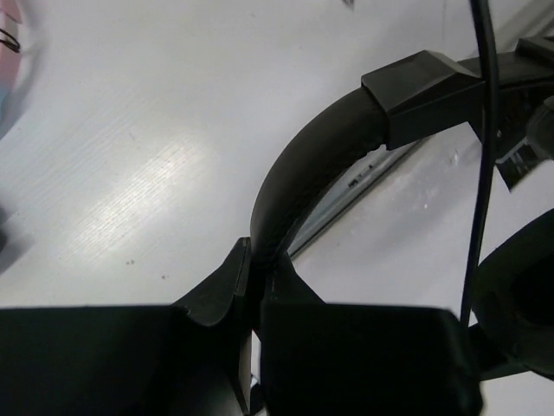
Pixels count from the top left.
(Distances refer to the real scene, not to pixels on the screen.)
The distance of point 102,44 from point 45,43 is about 5.5 cm.
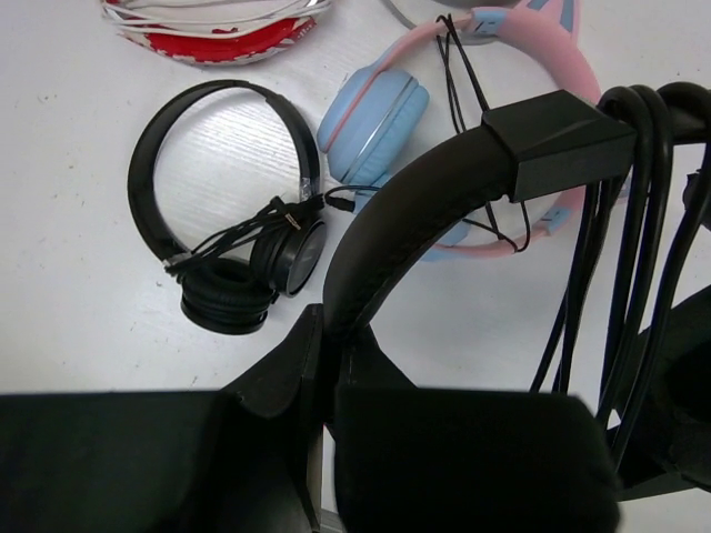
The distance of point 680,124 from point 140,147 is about 33.4 cm.
